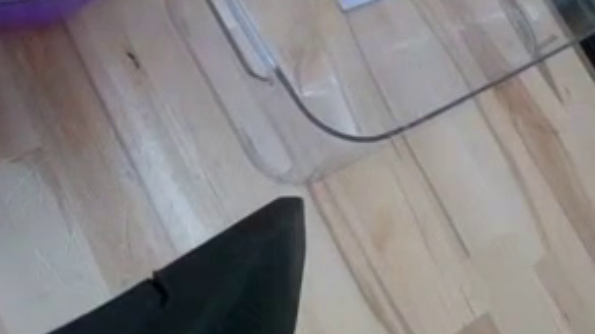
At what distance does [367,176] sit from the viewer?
1.279ft

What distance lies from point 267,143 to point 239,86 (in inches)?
1.45

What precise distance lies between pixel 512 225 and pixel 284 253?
1.122 feet

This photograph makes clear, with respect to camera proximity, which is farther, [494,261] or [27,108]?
[494,261]

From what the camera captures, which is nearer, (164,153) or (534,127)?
(164,153)

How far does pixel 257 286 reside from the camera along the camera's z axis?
0.083 metres

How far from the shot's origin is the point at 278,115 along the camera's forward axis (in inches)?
15.04

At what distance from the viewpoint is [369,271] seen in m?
0.372

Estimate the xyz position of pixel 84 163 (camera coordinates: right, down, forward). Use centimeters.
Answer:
(-10.4, -0.2, 34.9)

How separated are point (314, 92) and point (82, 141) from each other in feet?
0.424

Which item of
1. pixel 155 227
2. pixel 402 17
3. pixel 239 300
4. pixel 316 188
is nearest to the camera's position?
pixel 239 300

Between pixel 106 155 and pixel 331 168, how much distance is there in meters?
0.119

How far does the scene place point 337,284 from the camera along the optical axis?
36.5cm

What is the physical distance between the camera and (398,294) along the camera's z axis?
373 millimetres

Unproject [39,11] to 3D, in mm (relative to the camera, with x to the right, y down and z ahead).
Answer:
(-121, -75, 331)

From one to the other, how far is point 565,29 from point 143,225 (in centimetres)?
32.8

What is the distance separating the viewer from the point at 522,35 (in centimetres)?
45.6

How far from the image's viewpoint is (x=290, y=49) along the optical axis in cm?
40.0

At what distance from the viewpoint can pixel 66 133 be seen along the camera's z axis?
1.151 ft

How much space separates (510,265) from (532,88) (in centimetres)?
12.9

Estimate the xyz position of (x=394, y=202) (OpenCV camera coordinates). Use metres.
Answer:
(0.058, 0.021, 0.389)

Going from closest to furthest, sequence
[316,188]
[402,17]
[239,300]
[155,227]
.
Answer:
[239,300], [155,227], [316,188], [402,17]

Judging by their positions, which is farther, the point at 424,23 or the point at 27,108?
the point at 424,23
